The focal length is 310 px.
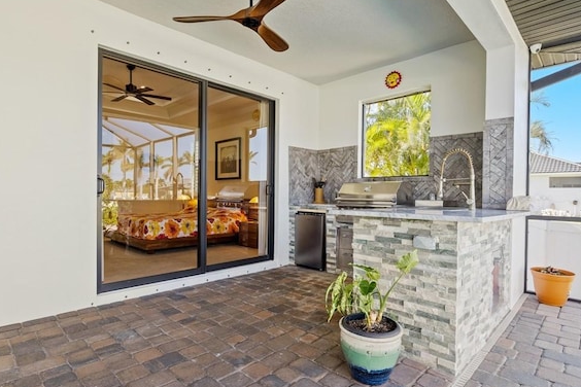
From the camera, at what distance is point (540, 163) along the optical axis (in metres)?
3.52

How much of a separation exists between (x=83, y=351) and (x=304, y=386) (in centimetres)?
148

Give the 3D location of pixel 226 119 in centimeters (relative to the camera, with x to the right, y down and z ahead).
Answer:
(-101, -115, 481)

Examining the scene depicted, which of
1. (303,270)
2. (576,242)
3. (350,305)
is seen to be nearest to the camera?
(350,305)

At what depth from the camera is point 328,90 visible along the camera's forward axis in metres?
5.13

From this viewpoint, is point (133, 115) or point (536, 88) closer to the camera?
point (536, 88)

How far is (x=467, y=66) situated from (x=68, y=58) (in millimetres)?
4163

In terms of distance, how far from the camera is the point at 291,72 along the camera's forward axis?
4.64m

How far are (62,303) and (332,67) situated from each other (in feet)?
13.7

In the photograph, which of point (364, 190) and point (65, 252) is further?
point (364, 190)

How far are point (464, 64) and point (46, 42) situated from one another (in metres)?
4.28

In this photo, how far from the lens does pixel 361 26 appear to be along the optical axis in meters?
3.34

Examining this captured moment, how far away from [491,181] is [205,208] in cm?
309

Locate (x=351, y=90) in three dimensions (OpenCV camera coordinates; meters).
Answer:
(0.92, -1.58, 4.81)

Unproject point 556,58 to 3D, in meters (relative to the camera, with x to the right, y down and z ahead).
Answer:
(2.86, -1.46, 3.52)

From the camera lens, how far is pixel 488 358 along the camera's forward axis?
210 cm

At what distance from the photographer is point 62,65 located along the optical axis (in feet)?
8.61

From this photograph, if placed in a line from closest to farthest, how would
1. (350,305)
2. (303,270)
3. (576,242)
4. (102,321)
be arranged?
(350,305), (102,321), (576,242), (303,270)

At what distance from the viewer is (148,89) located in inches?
171

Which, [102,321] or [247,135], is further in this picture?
[247,135]

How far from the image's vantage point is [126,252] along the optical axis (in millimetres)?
4729

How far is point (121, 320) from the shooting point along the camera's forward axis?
2519 mm

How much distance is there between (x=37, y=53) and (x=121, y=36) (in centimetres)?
75
